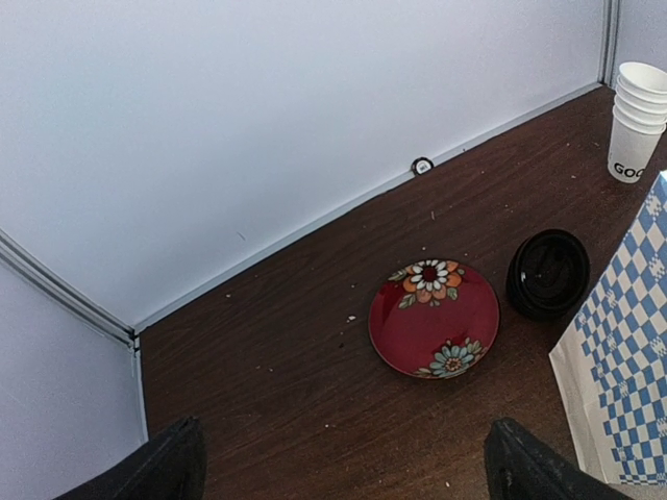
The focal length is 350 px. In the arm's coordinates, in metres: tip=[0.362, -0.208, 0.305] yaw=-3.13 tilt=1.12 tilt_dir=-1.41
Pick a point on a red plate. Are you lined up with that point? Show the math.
Red plate: pixel (434, 320)
Where the gripper would land if lowered straight down: (426, 478)
Error right in the picture ≈ 0.026 m
Error up in the picture ≈ 0.183 m
Picture right, in the arm's axes = (cos(yaw), sin(yaw)) = (cos(-3.13), sin(-3.13)) = (-1.000, -0.012)
Picture up, in the arm's axes = (-sin(yaw), cos(yaw)) = (0.012, -1.000)
Move = error right * picture right + error up * picture up = 0.026 * (-1.000, -0.012) + 0.183 * (0.012, -1.000) = (-0.024, -0.183) m
Target = tip + move = (0.362, -0.208) + (-0.024, -0.183) = (0.338, -0.391) m
Length of the move = sqrt((-0.024)^2 + (-0.183)^2) = 0.185 m
Lined up (within 0.02 m)? 0.185 >= 0.02, so no
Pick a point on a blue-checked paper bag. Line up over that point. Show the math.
Blue-checked paper bag: pixel (610, 354)
Where the gripper would land if lowered straight down: (426, 478)
Error right in the picture ≈ 0.156 m
Error up in the picture ≈ 0.054 m
Picture right, in the arm's axes = (cos(yaw), sin(yaw)) = (cos(-3.13), sin(-3.13)) = (-1.000, -0.012)
Picture up, in the arm's axes = (-sin(yaw), cos(yaw)) = (0.012, -1.000)
Move = error right * picture right + error up * picture up = 0.156 * (-1.000, -0.012) + 0.054 * (0.012, -1.000) = (-0.155, -0.056) m
Target = tip + move = (0.362, -0.208) + (-0.155, -0.056) = (0.207, -0.264) m
Length of the move = sqrt((-0.155)^2 + (-0.056)^2) = 0.165 m
Lined up before the move (within 0.02 m)? 0.165 >= 0.02, so no
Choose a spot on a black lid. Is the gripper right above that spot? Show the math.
Black lid: pixel (549, 268)
Where the gripper would land if lowered straight down: (426, 478)
Error right in the picture ≈ 0.164 m
Error up in the picture ≈ 0.189 m
Picture right, in the arm's axes = (cos(yaw), sin(yaw)) = (cos(-3.13), sin(-3.13)) = (-1.000, -0.012)
Picture up, in the arm's axes = (-sin(yaw), cos(yaw)) = (0.012, -1.000)
Move = error right * picture right + error up * picture up = 0.164 * (-1.000, -0.012) + 0.189 * (0.012, -1.000) = (-0.162, -0.191) m
Target = tip + move = (0.362, -0.208) + (-0.162, -0.191) = (0.200, -0.399) m
Length of the move = sqrt((-0.162)^2 + (-0.191)^2) = 0.250 m
Lined up (within 0.02 m)? 0.250 >= 0.02, so no
